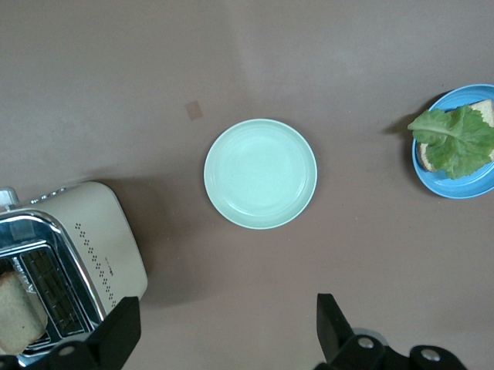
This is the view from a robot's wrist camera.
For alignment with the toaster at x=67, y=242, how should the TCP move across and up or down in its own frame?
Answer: Left: 23.1 cm and down: 3.0 cm.
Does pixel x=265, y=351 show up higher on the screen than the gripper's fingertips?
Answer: No.
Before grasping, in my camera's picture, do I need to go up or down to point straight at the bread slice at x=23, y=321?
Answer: Down.
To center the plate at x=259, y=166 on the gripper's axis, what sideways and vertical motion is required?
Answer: Right: 2.8 cm and up: 6.9 cm.
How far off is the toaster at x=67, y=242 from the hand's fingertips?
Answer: About 32.5 cm.
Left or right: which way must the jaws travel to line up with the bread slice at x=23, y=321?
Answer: Left.
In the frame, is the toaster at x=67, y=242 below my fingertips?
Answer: No.
